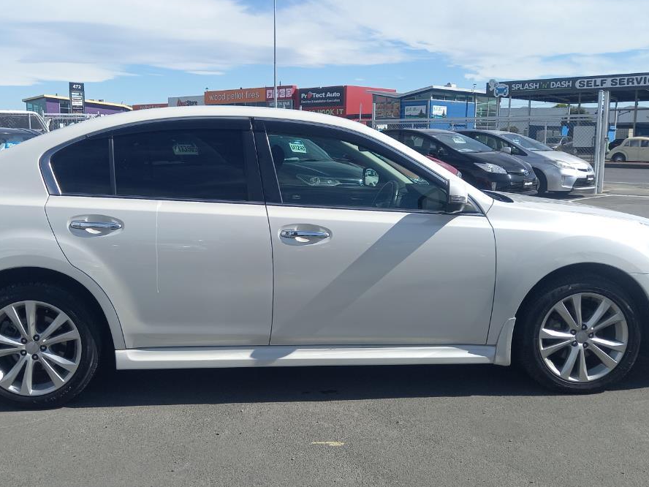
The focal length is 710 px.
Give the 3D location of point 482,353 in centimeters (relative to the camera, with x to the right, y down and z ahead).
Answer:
(91, 63, 415)

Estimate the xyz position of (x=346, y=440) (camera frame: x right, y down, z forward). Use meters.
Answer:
(0.11, 1.01, 3.68)

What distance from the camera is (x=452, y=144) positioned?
601 inches

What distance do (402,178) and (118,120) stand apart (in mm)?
1680

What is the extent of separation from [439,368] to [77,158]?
2.65m

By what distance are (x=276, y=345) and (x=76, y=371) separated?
1.12 meters

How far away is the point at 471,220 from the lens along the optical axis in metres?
4.07

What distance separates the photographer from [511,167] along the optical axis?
14.7m

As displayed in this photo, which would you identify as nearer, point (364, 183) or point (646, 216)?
point (364, 183)

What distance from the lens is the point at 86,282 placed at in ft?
12.4

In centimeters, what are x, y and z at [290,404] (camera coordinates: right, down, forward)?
(-20, 93, 411)

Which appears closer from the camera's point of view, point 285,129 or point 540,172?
point 285,129

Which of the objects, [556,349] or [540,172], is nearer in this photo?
[556,349]

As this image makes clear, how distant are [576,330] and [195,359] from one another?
218 cm

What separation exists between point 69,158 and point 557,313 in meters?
2.91

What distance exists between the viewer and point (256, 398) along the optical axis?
4.19m

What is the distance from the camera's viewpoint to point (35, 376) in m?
3.92

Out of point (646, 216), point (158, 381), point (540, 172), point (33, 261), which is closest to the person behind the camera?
point (33, 261)

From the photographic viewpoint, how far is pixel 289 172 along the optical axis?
4.06 meters

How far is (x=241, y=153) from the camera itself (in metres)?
4.05

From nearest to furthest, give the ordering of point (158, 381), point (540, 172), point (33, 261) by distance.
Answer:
point (33, 261) → point (158, 381) → point (540, 172)

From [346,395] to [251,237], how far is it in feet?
3.76

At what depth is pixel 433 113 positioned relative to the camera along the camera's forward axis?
145ft
